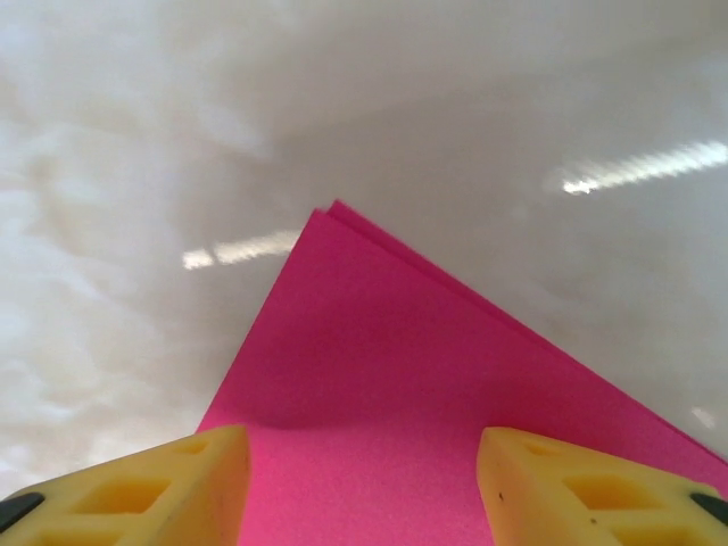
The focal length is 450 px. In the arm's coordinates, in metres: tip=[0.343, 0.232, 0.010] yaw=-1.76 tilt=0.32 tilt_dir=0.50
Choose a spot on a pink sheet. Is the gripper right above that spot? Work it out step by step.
Pink sheet: pixel (372, 370)
Where the gripper would land: (370, 438)
Offset right in the picture ≈ 0.000 m
Offset up in the picture ≈ 0.015 m
Picture right, in the arm's axes = (cos(yaw), sin(yaw)) = (cos(-1.76), sin(-1.76)) = (-0.188, -0.982)
Picture up, in the arm's axes = (-sin(yaw), cos(yaw)) = (0.982, -0.188)
Move = offset right × picture right + offset up × picture up = 0.000 × (-0.188, -0.982) + 0.015 × (0.982, -0.188) = (0.015, -0.003) m
Target = tip + move = (0.343, 0.232) + (0.015, -0.003) = (0.358, 0.229) m
Length of the move = √(0.015² + (-0.003)²) = 0.015 m
Lined up (within 0.02 m)? 0.015 < 0.02, so yes
